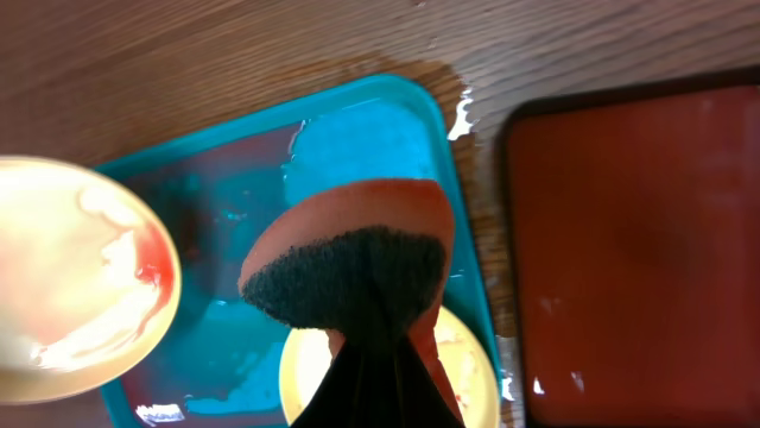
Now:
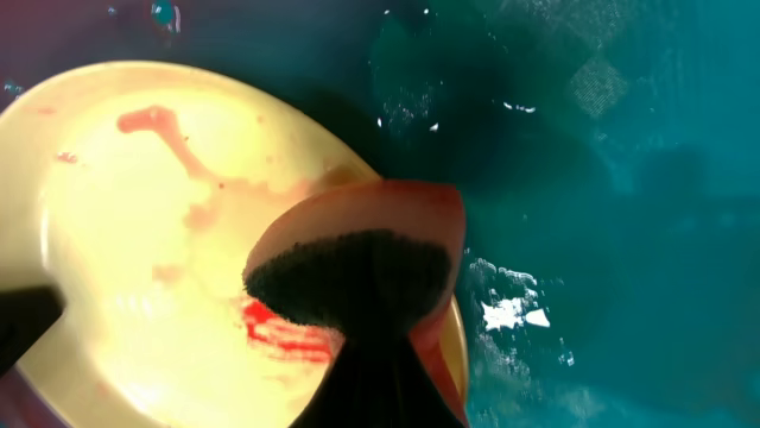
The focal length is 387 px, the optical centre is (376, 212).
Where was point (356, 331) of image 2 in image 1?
on the gripper
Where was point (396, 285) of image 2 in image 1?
moved
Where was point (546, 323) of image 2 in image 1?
hidden
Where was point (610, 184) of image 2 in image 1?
hidden
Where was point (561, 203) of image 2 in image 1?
hidden
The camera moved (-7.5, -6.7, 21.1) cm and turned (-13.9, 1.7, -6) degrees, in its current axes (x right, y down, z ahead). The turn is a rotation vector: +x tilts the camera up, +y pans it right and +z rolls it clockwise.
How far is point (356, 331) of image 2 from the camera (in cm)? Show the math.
In image 1: it moves with the camera, so can't triangulate
Depth by eye ≈ 8.6 cm
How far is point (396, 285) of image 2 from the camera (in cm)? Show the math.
In image 1: it moved, so can't triangulate
Depth by eye ≈ 8.8 cm
